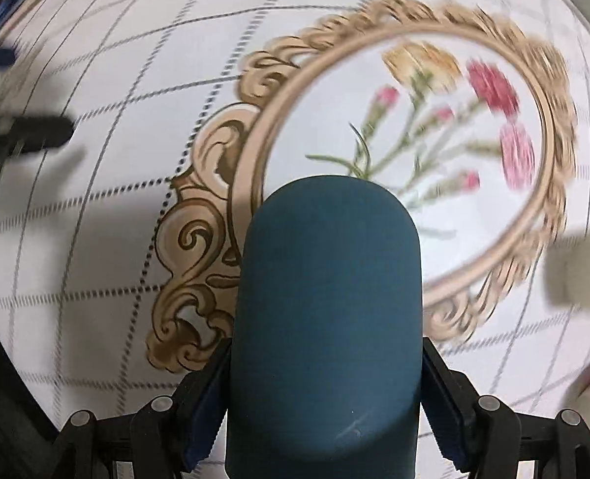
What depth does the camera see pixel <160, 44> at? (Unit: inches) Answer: 9.2 inches.
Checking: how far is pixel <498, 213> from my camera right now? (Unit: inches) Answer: 9.0 inches.
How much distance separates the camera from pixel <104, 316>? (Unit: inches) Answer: 8.7 inches.
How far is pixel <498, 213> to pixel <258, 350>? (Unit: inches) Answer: 9.7 inches.
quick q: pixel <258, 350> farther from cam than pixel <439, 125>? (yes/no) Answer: No.
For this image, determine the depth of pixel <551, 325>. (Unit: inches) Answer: 8.1 inches.
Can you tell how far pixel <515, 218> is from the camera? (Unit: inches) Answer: 8.9 inches.
